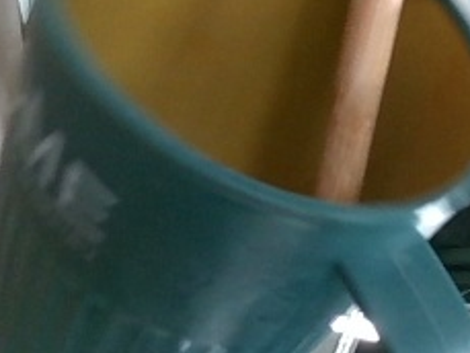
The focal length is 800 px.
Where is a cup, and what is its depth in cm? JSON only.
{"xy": [167, 267], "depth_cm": 12.1}
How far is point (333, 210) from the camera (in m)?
0.116
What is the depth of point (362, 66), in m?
0.145
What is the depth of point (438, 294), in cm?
12.2
